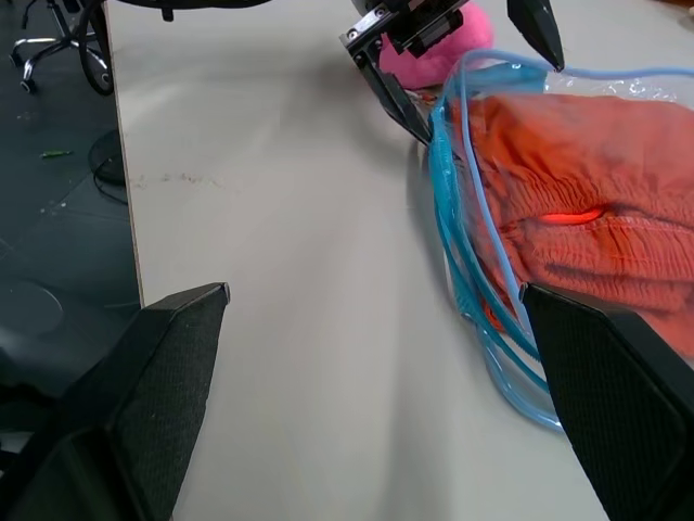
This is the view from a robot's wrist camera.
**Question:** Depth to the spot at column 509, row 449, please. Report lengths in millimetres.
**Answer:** 160 mm.

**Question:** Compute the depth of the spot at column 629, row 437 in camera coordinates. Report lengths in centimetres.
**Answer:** 6.5 cm.

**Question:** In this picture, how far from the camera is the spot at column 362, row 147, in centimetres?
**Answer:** 28.5 cm.

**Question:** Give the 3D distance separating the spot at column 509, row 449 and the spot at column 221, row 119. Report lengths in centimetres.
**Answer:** 27.1 cm.

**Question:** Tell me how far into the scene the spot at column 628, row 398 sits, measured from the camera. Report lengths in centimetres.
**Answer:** 6.5 cm.

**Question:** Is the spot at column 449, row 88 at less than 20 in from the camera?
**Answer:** Yes.

